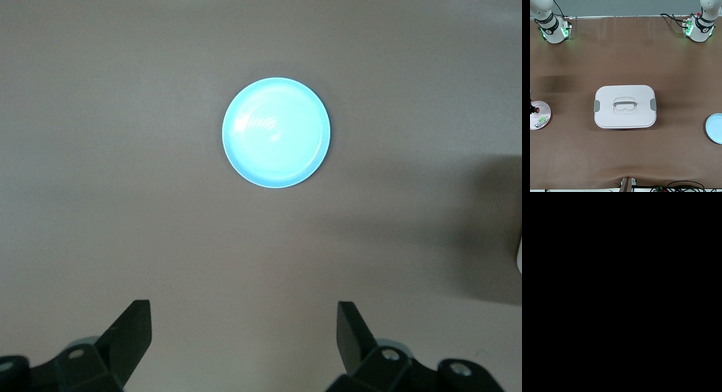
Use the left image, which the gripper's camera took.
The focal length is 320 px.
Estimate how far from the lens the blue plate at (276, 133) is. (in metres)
About 0.549 meters from the camera.
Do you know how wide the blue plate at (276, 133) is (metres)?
About 0.186 meters.
